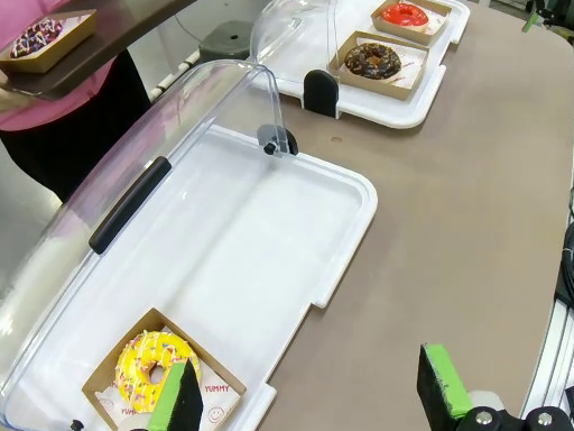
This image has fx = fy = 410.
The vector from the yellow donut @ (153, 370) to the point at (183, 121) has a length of 10.1 inches.
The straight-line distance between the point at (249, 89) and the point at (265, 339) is 10.6 inches.
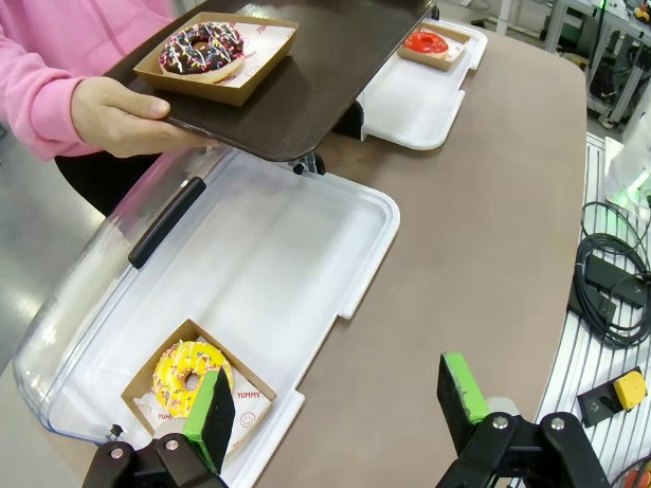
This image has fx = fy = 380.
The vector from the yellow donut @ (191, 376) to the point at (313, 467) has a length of 6.6 inches.
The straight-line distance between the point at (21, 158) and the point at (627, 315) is 127.7 inches.
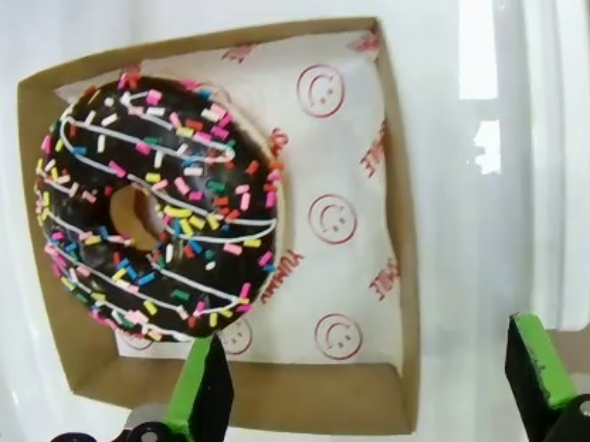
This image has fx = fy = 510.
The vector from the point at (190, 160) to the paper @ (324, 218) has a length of 2.1 inches.
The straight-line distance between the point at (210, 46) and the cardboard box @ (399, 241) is 3.4 inches.
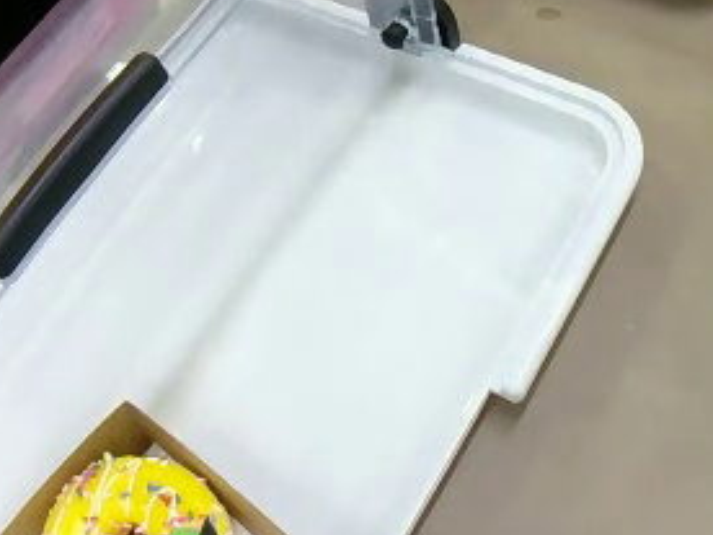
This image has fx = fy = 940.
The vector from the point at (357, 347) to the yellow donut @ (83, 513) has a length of 6.2 inches.
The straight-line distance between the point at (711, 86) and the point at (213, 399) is 13.2 inches.
